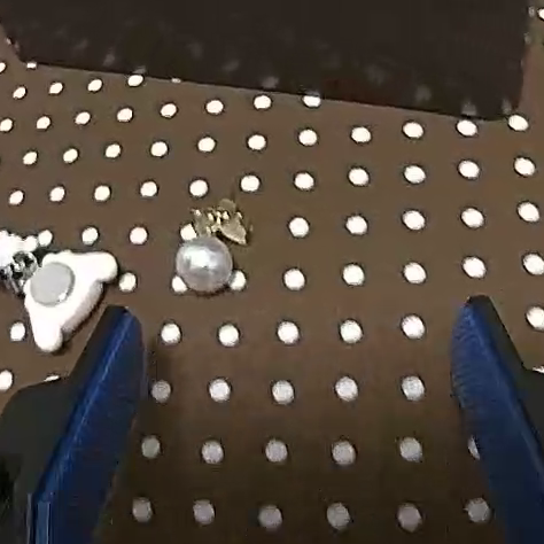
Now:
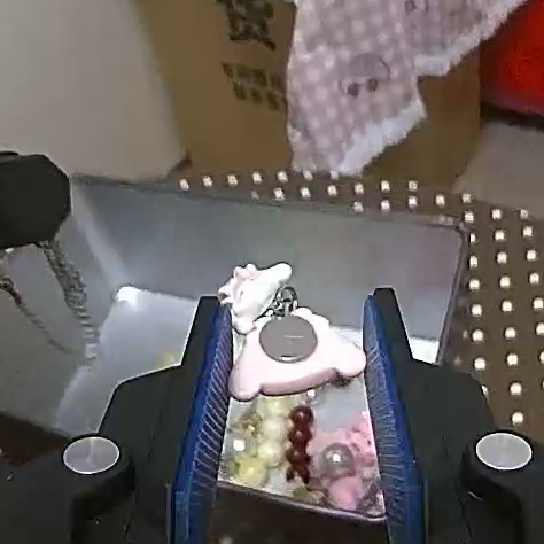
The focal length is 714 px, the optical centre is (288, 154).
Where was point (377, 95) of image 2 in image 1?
out of view
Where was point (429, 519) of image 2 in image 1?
on the gripper
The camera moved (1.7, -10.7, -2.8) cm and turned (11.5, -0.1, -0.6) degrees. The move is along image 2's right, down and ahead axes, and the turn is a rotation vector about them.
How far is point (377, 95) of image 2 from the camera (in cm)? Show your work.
Match in image 1: out of view, so can't triangulate
Depth ~ 83.2 cm
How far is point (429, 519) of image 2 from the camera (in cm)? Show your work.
Match in image 1: it moves with the camera, so can't triangulate
Depth ~ 7.0 cm
